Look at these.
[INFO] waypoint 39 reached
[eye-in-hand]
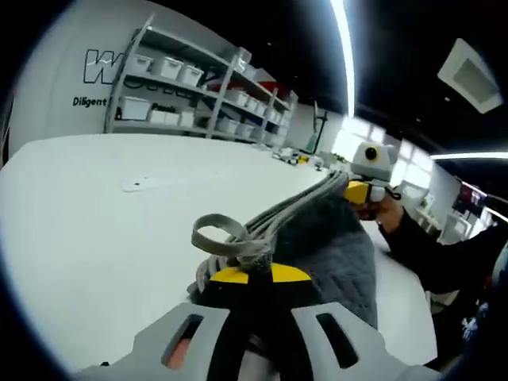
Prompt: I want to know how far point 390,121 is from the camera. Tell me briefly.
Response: Depth: 3.82 m.

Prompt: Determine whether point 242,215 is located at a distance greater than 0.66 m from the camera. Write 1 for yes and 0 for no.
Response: 0

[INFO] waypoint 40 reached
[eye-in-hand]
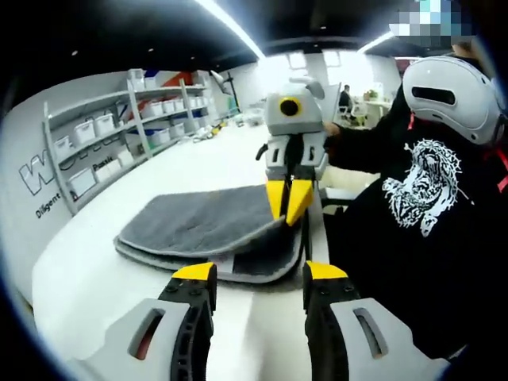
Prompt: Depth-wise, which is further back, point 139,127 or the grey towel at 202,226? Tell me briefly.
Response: Point 139,127, by depth.

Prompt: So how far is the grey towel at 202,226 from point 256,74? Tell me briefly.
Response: Close to 6.10 m.

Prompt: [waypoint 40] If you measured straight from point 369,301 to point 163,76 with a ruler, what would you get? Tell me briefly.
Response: Just about 4.90 m.

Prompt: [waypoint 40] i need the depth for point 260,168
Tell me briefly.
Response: Looks like 0.42 m.

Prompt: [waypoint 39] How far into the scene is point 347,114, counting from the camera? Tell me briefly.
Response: Approximately 4.80 m.

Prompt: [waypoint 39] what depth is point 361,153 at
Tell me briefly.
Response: It's 0.27 m away.

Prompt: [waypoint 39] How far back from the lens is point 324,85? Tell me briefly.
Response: I'd say 3.90 m.

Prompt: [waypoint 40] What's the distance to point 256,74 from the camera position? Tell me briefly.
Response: Close to 4.81 m.

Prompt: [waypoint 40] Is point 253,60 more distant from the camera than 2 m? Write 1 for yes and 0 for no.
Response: 1

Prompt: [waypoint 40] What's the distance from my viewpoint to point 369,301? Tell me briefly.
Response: 0.05 m or so.

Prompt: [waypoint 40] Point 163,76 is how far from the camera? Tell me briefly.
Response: The depth is 3.09 m.

